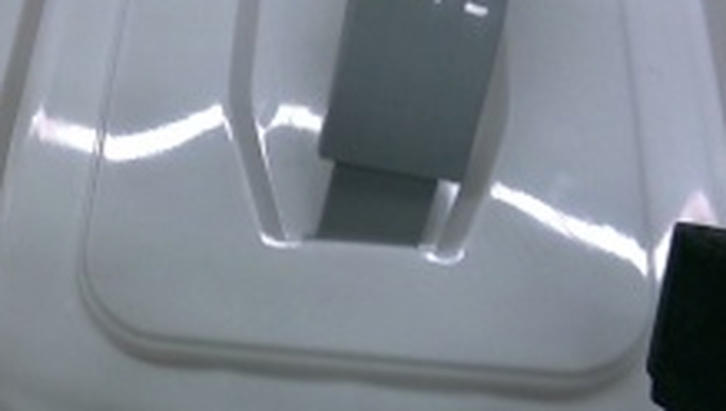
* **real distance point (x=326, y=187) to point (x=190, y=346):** 3.6 cm.
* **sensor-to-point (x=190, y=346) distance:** 11.5 cm.
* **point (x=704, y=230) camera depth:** 8.5 cm.
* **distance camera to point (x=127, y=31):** 13.9 cm.
